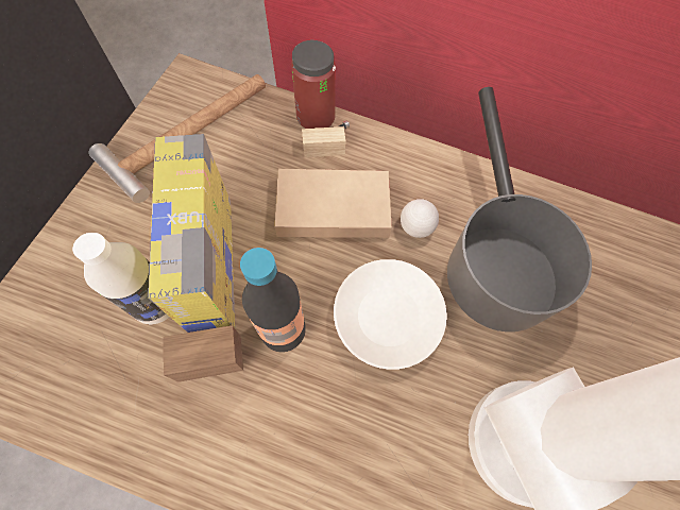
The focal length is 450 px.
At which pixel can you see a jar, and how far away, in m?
(313, 84), 0.649 m

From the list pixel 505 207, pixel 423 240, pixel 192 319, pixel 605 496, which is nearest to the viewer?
pixel 605 496

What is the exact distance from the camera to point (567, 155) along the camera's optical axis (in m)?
1.087

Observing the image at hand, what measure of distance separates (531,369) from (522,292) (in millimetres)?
109

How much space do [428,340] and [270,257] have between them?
11.16 inches

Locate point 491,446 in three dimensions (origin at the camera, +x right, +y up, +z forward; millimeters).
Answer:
(180, -228, 521)

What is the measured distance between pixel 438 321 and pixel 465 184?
245 millimetres

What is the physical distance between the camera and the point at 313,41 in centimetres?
64.9

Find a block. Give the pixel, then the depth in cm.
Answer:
(202,354), 54.3 cm

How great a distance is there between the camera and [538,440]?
0.433m

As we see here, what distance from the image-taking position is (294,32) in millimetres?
1096

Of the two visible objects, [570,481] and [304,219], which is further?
[304,219]

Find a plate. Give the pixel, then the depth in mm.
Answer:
[390,313], 618 mm

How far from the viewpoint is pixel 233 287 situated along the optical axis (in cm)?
63.1

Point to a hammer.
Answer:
(187, 126)

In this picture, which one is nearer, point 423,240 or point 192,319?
point 192,319

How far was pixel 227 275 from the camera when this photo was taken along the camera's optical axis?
60.1cm

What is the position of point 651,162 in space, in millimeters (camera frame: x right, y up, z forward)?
(733, 219, 1003)

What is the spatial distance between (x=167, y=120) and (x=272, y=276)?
0.473 metres

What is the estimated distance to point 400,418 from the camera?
1.859 feet

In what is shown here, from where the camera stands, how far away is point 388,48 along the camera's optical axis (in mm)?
1026
